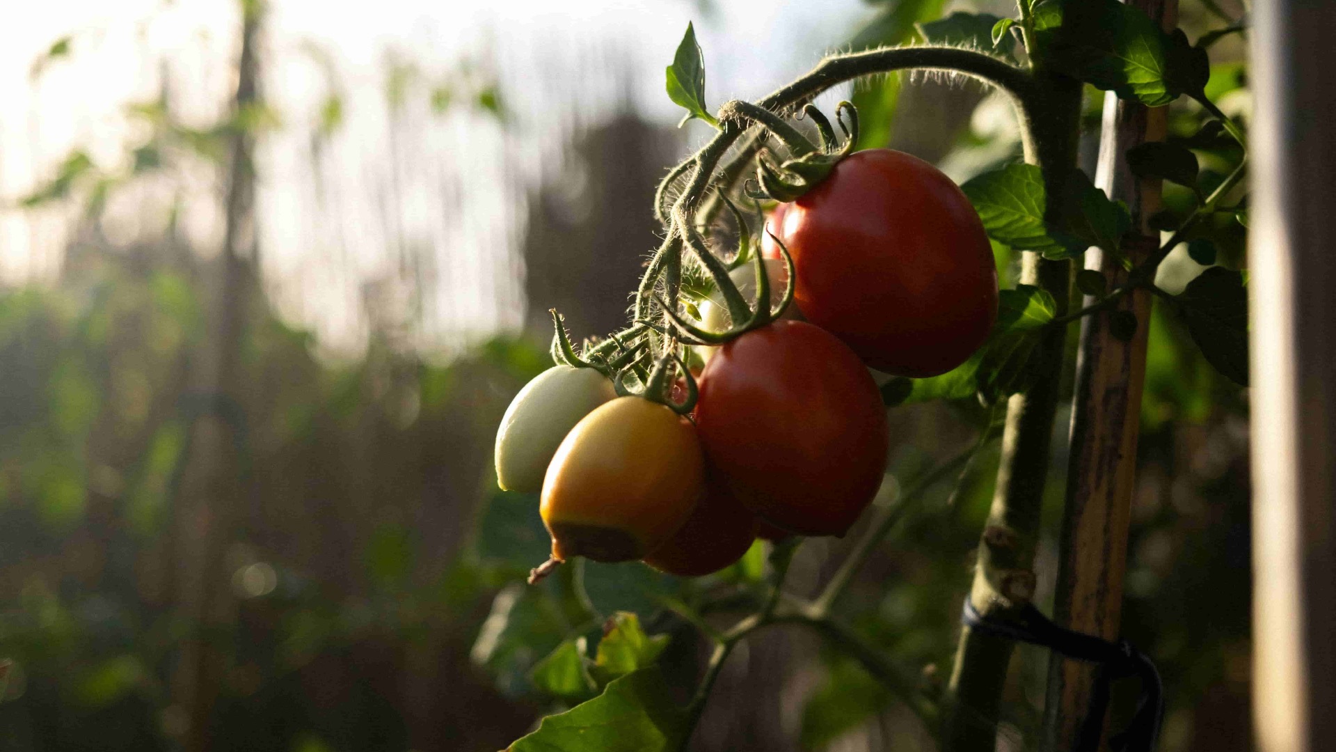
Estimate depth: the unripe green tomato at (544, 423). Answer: approximately 358 mm
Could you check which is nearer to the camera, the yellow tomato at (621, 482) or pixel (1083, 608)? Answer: the yellow tomato at (621, 482)
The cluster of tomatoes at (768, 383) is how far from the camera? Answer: approximately 333 mm
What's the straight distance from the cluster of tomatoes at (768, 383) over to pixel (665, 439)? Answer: approximately 29 mm
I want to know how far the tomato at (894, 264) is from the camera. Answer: approximately 341 mm
